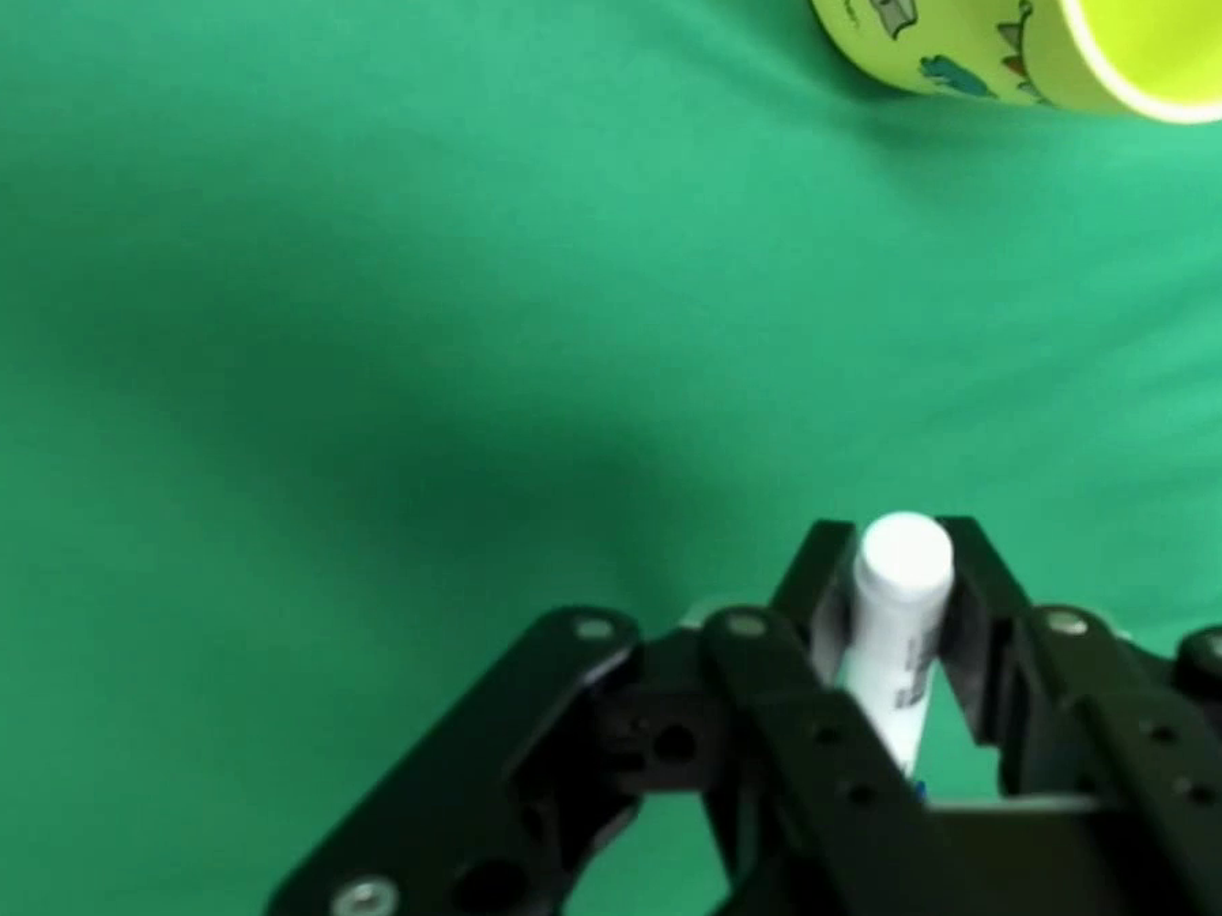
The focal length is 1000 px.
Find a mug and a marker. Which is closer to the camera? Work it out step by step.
Mug: at (989, 49), depth ~ 20.4 cm
Marker: at (898, 649), depth ~ 15.9 cm
Depths: 15.9 < 20.4
Closer: marker
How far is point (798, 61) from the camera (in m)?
0.26
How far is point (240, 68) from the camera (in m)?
0.21
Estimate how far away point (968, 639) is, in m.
0.15
